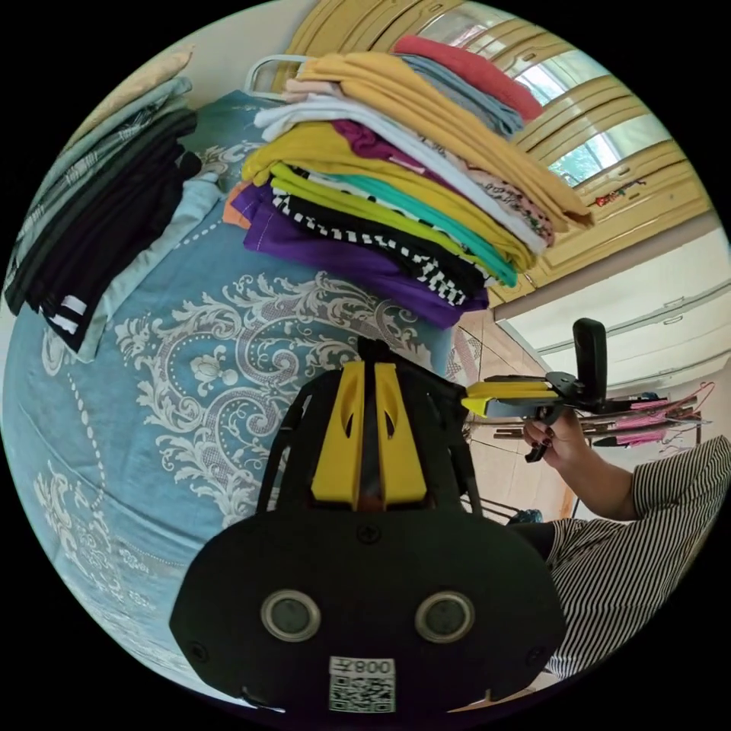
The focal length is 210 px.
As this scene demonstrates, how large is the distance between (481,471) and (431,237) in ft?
5.15

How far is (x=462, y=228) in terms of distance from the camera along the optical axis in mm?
230

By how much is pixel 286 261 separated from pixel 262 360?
168mm

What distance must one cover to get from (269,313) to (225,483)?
0.809ft

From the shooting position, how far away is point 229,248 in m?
0.27

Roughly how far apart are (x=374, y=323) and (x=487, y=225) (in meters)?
0.23

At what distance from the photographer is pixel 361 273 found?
319 mm

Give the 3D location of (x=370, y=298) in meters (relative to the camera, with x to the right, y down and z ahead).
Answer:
(0.003, -0.129, 0.362)

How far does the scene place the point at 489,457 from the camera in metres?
1.38

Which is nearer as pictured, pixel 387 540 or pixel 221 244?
pixel 387 540

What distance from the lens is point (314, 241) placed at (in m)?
0.28

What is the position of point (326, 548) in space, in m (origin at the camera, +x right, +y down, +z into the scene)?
(-0.011, 0.045, 0.043)

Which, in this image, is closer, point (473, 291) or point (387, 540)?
point (387, 540)

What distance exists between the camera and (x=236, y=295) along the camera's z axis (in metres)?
0.27

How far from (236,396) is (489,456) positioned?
1.68 metres

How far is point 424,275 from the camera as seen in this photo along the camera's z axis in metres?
0.32

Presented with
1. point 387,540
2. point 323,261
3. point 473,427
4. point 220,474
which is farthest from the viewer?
point 473,427

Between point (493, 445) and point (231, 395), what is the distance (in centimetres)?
170.5

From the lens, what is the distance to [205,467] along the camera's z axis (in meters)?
0.22

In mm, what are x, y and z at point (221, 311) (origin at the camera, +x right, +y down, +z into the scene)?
(-212, -89, 259)

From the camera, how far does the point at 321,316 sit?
320 millimetres

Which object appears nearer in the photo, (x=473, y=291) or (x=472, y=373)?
(x=473, y=291)

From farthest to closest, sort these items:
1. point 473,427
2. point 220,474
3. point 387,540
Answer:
point 473,427, point 220,474, point 387,540
